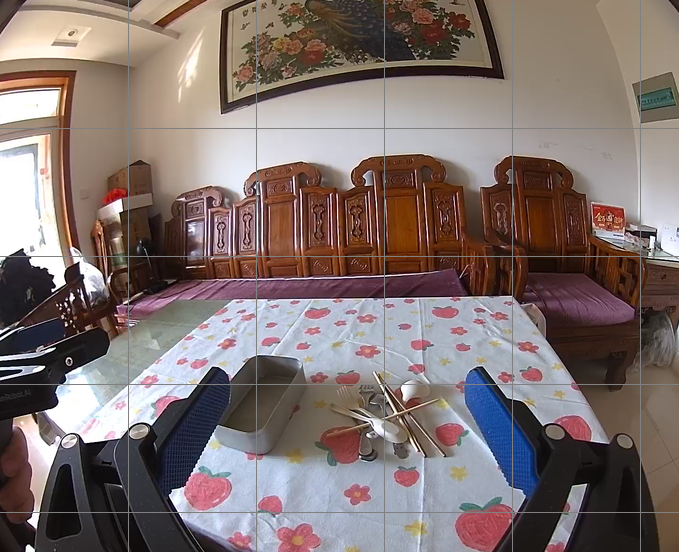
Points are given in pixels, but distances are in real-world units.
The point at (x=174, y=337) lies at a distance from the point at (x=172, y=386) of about 0.3 meters.
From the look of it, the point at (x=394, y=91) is 1.4 meters from the camera.
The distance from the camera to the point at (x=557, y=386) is 0.4 meters.
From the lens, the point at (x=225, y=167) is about 1.8 meters away.
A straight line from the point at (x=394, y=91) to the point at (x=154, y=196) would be 2.0 meters long.
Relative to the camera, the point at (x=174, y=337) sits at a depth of 0.8 meters.
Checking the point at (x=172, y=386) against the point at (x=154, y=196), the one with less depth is the point at (x=172, y=386).
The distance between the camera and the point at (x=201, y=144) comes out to 1.8 meters.
